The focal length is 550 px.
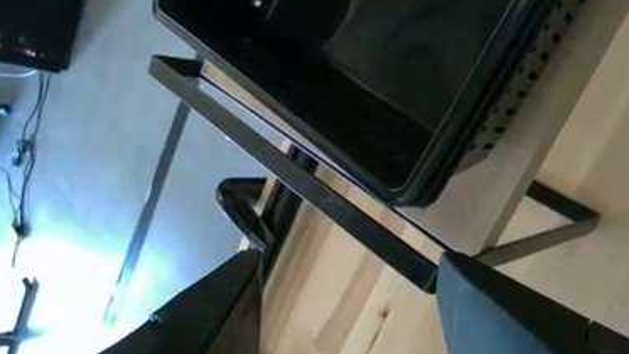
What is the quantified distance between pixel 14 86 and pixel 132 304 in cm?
155.6

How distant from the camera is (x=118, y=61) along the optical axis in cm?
223.3

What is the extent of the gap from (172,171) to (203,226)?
26.3 centimetres

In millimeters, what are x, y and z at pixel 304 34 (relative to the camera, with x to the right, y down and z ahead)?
(-5, -64, 245)

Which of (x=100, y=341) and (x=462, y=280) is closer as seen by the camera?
(x=462, y=280)

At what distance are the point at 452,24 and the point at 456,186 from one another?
0.060m

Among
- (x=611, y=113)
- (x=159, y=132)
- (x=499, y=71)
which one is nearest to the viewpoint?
(x=499, y=71)

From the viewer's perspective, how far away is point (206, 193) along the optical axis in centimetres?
182.7

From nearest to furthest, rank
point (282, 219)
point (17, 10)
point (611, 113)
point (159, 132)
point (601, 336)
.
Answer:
point (601, 336)
point (611, 113)
point (282, 219)
point (159, 132)
point (17, 10)

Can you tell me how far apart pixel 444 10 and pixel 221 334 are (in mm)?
168

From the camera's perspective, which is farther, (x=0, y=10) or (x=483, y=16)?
(x=0, y=10)

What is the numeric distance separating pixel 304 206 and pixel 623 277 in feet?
0.786

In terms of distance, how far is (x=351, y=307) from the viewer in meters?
0.422

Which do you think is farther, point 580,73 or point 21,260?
point 21,260

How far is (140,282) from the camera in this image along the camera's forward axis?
6.747ft

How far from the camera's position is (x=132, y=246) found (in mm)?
2109

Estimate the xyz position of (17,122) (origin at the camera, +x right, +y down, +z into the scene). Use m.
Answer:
(-1.567, -0.289, 2.857)

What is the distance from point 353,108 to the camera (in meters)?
0.202

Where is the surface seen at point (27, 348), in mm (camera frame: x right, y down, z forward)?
(-1431, 854, 2683)

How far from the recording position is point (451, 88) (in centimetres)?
20.0

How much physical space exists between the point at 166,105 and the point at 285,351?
1.669m

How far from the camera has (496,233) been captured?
0.680ft

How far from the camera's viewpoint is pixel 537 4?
133 mm
